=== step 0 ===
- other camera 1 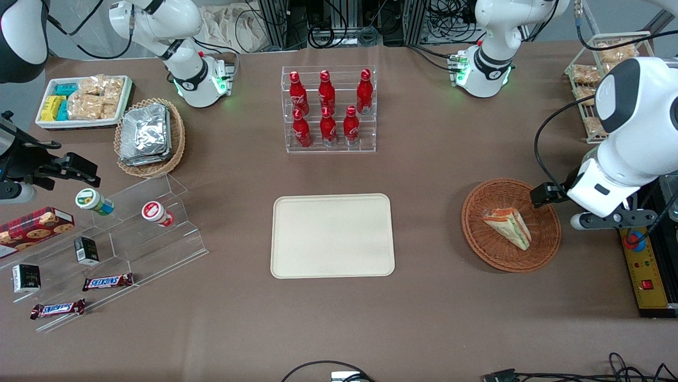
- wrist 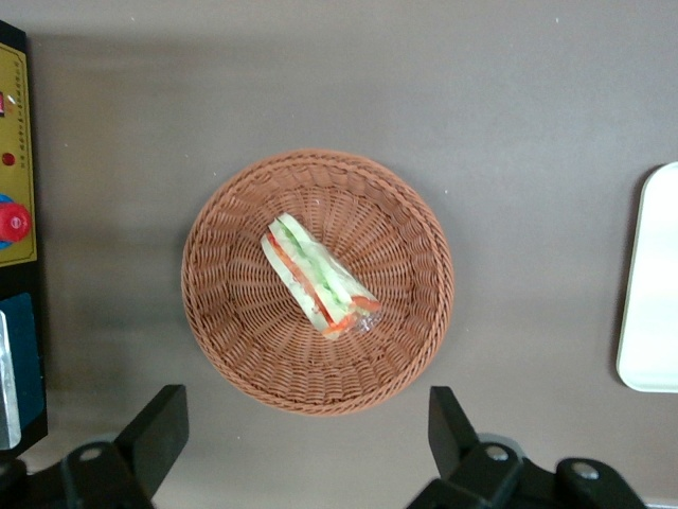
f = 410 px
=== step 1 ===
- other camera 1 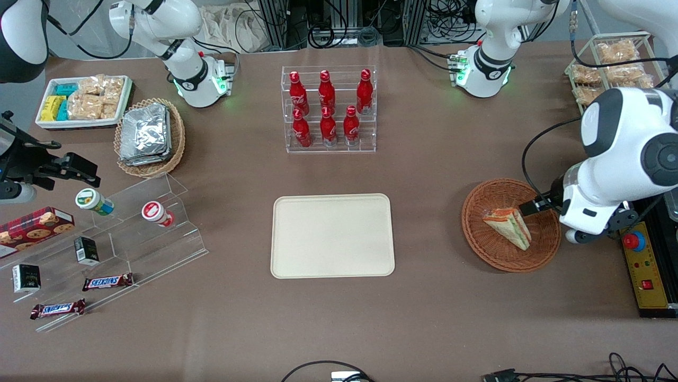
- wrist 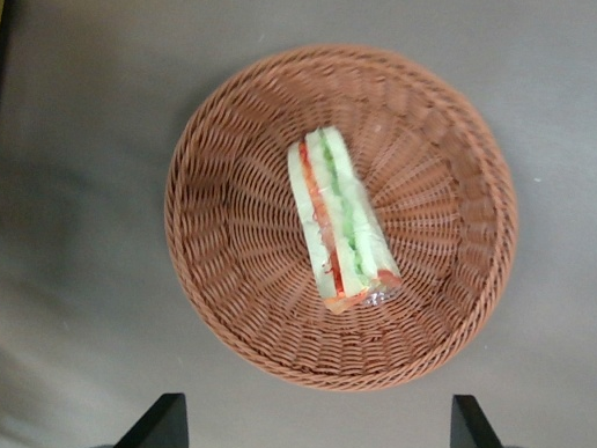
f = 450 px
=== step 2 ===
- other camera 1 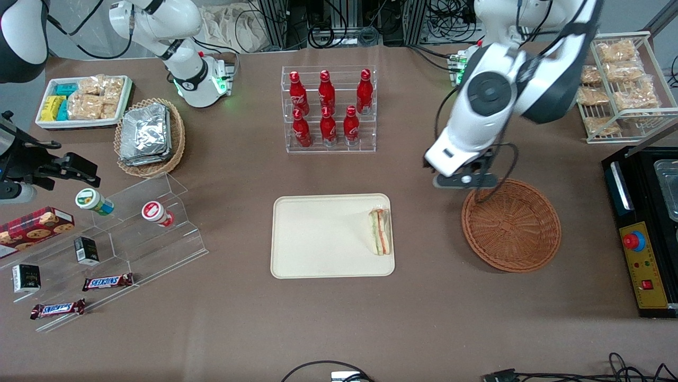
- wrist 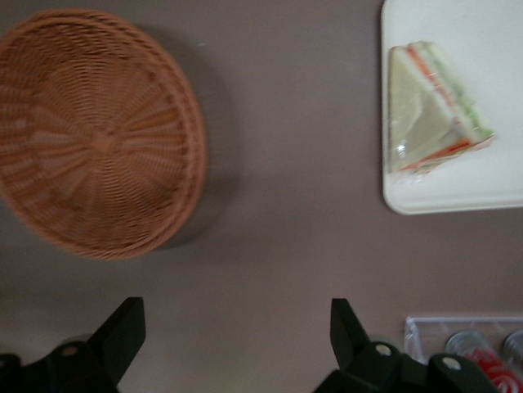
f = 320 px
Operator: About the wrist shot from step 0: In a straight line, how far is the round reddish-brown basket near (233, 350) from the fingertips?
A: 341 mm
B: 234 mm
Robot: A
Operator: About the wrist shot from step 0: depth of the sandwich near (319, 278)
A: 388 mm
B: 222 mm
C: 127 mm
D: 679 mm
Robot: A
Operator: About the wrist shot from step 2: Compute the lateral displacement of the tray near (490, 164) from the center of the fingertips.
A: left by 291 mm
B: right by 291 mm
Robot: B
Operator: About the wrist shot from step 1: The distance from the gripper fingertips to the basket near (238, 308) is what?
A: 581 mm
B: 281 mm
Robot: B
